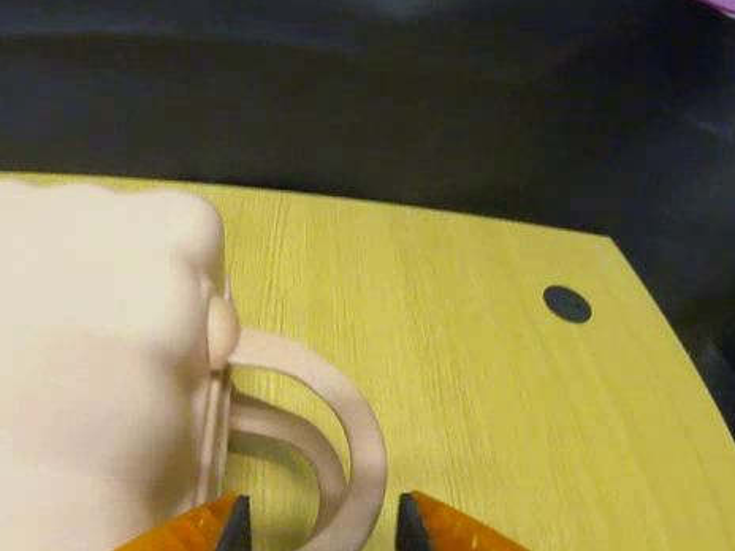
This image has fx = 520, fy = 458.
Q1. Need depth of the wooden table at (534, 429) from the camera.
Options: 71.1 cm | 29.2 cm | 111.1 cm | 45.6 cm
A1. 29.2 cm

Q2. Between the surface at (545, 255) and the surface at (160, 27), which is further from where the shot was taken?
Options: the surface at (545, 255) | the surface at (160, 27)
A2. the surface at (545, 255)

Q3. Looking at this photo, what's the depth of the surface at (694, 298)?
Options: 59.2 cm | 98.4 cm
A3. 59.2 cm

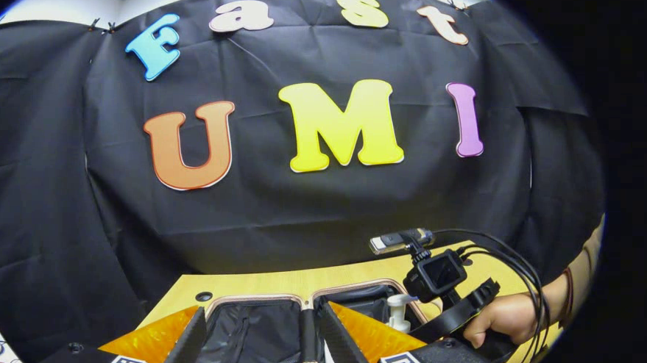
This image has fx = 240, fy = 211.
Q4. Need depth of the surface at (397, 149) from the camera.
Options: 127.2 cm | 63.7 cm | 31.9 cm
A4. 63.7 cm

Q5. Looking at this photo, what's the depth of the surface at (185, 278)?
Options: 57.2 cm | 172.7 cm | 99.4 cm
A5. 57.2 cm

